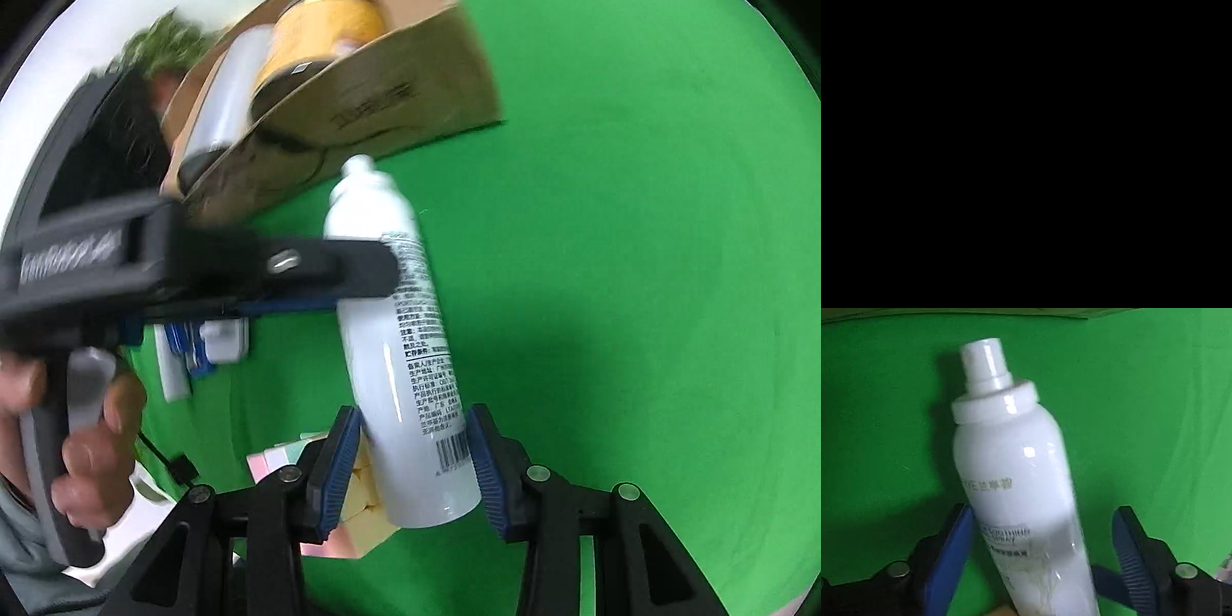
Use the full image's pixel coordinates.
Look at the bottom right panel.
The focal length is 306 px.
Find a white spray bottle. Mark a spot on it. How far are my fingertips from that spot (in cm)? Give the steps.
Where the fingertips would meet: at (1039, 507), depth ≈ 13.1 cm
White spray bottle: at (1026, 508), depth ≈ 10.7 cm
Forward = object depth - fingertip depth = 10.7 - 13.1 = -2.4 cm
Right of the fingertips ≈ -0.5 cm
Down from the fingertips ≈ -0.6 cm
Distance = sqrt(forward^2 + right^2 + down^2) = sqrt((-2.4)^2 + (-0.5)^2 + (-0.6)^2) = 2.5 cm
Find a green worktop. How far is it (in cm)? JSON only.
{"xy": [1165, 409], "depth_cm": 23.3}
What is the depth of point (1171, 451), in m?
0.245
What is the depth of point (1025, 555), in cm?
11.4
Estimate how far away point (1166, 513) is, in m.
0.257
